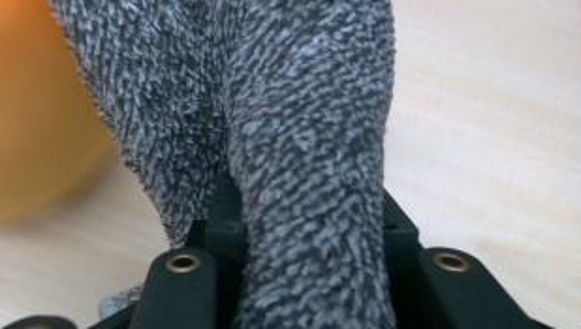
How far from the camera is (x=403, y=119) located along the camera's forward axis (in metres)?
0.241

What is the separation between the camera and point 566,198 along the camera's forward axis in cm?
23.6

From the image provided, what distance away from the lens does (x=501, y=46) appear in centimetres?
27.8

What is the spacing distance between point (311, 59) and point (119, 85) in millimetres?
44

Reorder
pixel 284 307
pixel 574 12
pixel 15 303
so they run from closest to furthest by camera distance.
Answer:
pixel 284 307 < pixel 15 303 < pixel 574 12

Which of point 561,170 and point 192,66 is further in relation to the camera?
point 561,170

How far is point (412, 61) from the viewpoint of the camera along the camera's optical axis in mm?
261

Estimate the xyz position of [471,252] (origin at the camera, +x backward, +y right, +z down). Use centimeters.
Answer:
(-21.4, 9.1, 4.5)

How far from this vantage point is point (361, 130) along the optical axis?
7.8 cm

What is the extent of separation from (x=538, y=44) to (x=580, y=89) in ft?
0.128

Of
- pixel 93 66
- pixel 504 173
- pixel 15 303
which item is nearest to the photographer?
pixel 93 66

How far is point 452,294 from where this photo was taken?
0.065 meters

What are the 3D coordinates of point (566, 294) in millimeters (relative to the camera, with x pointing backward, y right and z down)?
(-212, 136, 65)

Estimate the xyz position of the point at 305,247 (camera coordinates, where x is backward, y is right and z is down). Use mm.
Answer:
(-68, 2, 14)

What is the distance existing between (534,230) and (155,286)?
220 mm

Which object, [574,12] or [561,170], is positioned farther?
[574,12]

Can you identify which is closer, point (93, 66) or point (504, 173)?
point (93, 66)

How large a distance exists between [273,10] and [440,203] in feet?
0.558

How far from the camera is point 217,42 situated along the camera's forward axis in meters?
0.092

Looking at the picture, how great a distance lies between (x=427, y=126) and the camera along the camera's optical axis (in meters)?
0.242

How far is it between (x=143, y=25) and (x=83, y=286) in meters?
0.137

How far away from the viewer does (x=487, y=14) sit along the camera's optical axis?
0.289 metres

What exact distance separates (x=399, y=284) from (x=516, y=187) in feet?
0.619
